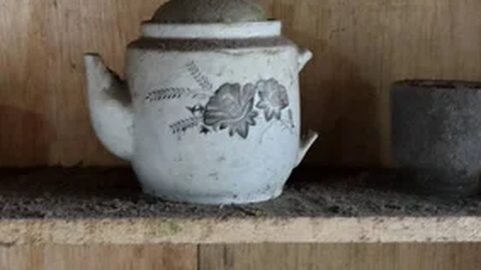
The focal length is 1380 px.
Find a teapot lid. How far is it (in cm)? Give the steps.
Location: (209, 4)
Edge pixels: (155, 11), (259, 4)
Size in the image = √((259 − 155)² + (11 − 4)²) = 104 px
Actual size ≈ 7.6 cm
Distance from the camera = focal length × actual size / size in the image = 1380 × 7.6 / 104 = 100.8 cm
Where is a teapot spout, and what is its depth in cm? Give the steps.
Location: (109, 107)
Edge pixels: (94, 55), (126, 160)
Size in the image = √((126 − 94)² + (160 − 55)²) = 110 px
Actual size ≈ 8.1 cm
Distance from the camera = focal length × actual size / size in the image = 1380 × 8.1 / 110 = 101.6 cm
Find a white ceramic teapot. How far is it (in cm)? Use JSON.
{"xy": [204, 99], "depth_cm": 98.1}
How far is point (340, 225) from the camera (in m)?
0.969
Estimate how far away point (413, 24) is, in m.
1.177
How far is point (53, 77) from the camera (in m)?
1.165
